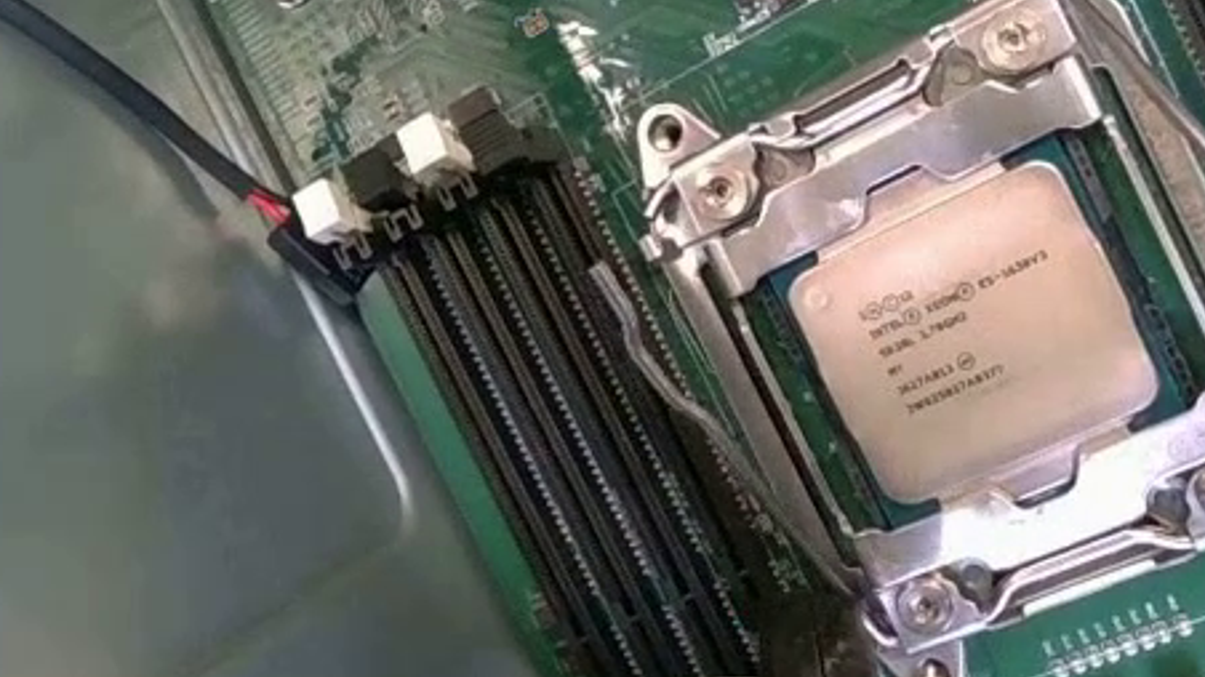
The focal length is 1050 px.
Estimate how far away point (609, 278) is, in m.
0.17
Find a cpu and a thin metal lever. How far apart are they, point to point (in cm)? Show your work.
Cpu: at (1009, 334), depth ≈ 14.7 cm
Thin metal lever: at (657, 377), depth ≈ 16.6 cm
Gap in the image plane ≈ 5.1 cm
Depth gap = 16.6 − 14.7 = 1.9 cm
Total distance = √(gap in the image plane² + depth gap²) = √(5.1² + 1.9²) = 5.4 cm
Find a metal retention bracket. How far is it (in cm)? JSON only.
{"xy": [753, 201], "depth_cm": 15.4}
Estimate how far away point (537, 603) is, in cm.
18.1
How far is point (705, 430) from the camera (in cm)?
16.7
